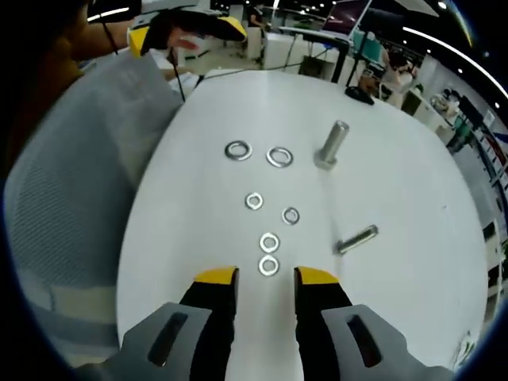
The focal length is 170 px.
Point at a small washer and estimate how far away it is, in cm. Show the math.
Pixel: (267, 258)
Endpoints: (261, 273), (276, 258)
Span in pixels = √((276 - 261)² + (273 - 258)²) = 21 px
Real span ≈ 1.9 cm
Distance from the camera = focal length · real span / span in pixels = 170 · 1.9 / 21 = 15.4 cm
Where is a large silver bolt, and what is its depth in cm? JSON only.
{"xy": [325, 159], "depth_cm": 20.3}
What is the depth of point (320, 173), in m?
0.21
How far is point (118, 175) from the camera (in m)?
0.16
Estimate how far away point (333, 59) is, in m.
1.31
